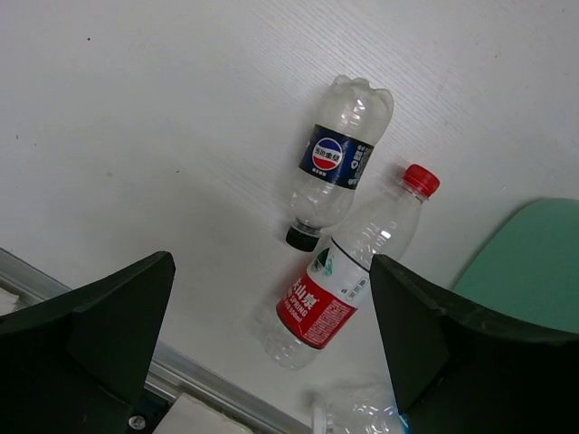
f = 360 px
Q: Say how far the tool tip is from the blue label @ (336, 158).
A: 16.6 cm
